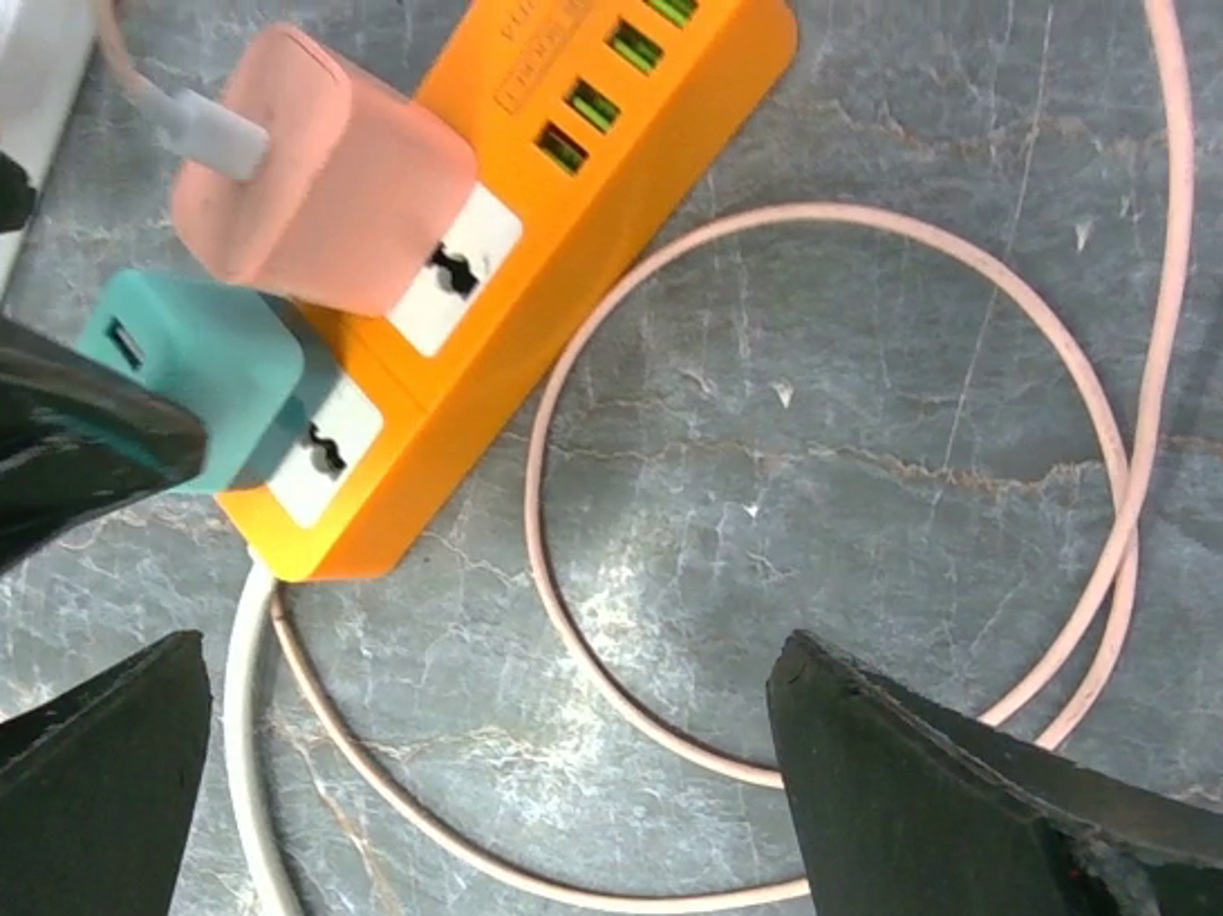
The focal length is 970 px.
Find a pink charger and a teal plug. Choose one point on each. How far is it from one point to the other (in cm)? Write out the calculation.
Pink charger: at (316, 234), depth ≈ 16.8 cm
Teal plug: at (209, 341), depth ≈ 18.3 cm
Difference in the image plane ≈ 2.8 cm
Depth difference = 18.3 - 16.8 = 1.5 cm
Distance = √(difference in the image plane² + depth difference²) = √(2.8² + 1.5²) = 3.2 cm
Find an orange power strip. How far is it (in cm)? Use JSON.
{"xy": [599, 95], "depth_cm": 17.9}
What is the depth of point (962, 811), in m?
0.088
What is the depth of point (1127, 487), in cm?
16.7
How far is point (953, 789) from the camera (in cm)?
8.9
